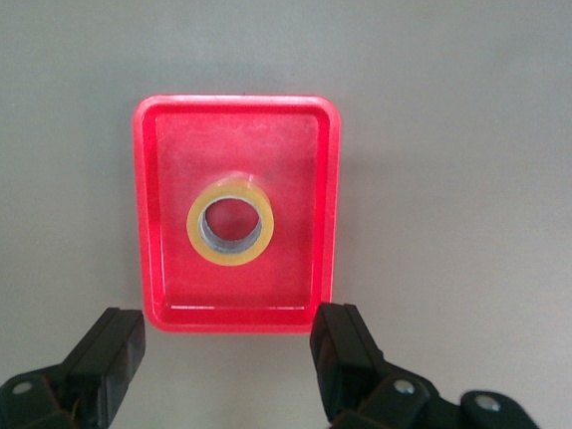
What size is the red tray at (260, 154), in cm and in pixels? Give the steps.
Actual span: about 33.0 cm
Edges: (236, 96), (236, 331)
Span in the image = 331 - 96 = 235 px
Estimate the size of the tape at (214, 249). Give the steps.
Actual span: about 11.4 cm
Edges: (186, 222), (273, 222)
Span in the image = 273 - 186 = 87 px
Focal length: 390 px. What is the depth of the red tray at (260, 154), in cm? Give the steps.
Distance from the camera = focal length * actual span / span in the image = 390 * 33.0 / 235 = 54.8 cm
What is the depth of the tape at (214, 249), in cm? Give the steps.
Distance from the camera = focal length * actual span / span in the image = 390 * 11.4 / 87 = 51.1 cm
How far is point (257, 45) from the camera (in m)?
0.496
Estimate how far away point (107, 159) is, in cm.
53.0
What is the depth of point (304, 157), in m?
0.527
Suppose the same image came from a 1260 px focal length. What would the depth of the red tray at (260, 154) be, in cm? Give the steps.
Distance from the camera = focal length * actual span / span in the image = 1260 * 33.0 / 235 = 176.9 cm
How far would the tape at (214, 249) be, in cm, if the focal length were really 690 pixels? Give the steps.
Distance from the camera = focal length * actual span / span in the image = 690 * 11.4 / 87 = 90.4 cm
